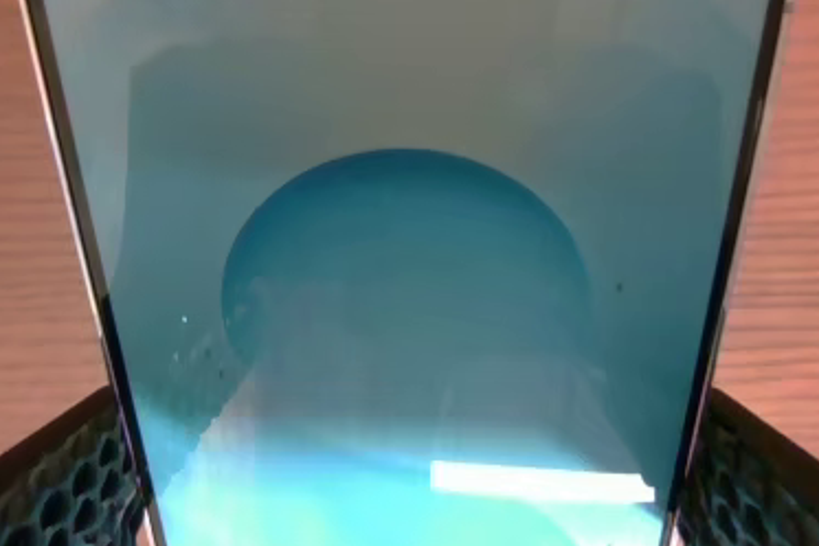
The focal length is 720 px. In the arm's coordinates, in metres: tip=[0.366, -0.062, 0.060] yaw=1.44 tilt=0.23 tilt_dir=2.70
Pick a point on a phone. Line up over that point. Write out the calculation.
Phone: at (407, 66)
Going straight down, the gripper lands at: (393, 432)
Offset right in the picture ≈ 0.001 m
Offset up in the picture ≈ 0.049 m
Picture right, in the arm's axes = (cos(yaw), sin(yaw)) = (cos(1.44), sin(1.44)) = (0.130, 0.991)
Picture up, in the arm's axes = (-sin(yaw), cos(yaw)) = (-0.991, 0.130)
Move = offset right * picture right + offset up * picture up = 0.001 * (0.130, 0.991) + 0.049 * (-0.991, 0.130) = (-0.048, 0.007) m
New position = tip + move = (0.366, -0.062) + (-0.048, 0.007) = (0.318, -0.055) m
Distance to move = sqrt((-0.048)^2 + 0.007^2) = 0.049 m
Already lined up (within 0.02 m)? 0.049 >= 0.02, so no
